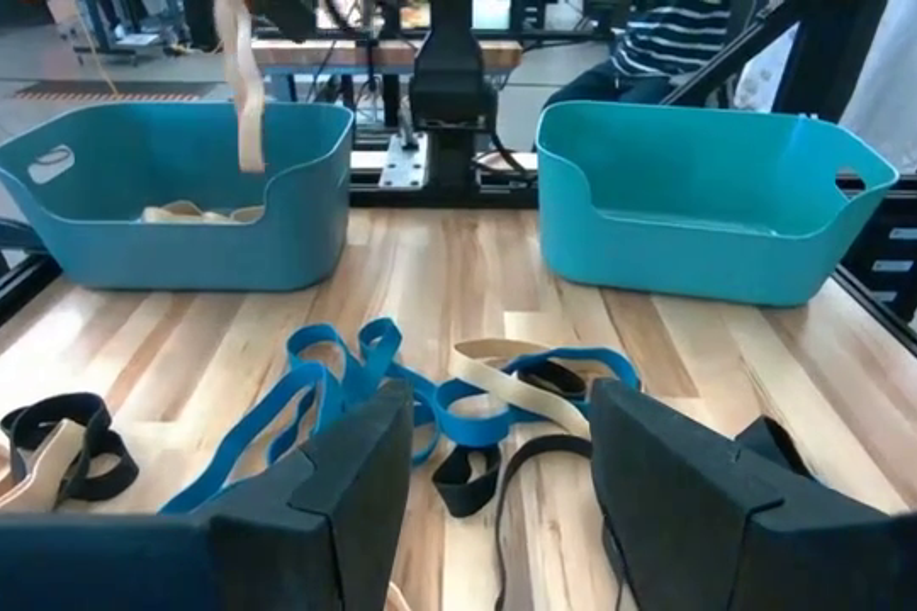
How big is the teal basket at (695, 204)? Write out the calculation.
Real size ≈ 24.9 cm
Edges: (541, 189), (869, 218)
Size in the image = sqrt((869 - 541)^2 + (218 - 189)^2) = 329 px
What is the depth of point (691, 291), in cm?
47.6
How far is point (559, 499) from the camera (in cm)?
31.4
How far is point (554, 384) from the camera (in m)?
0.37
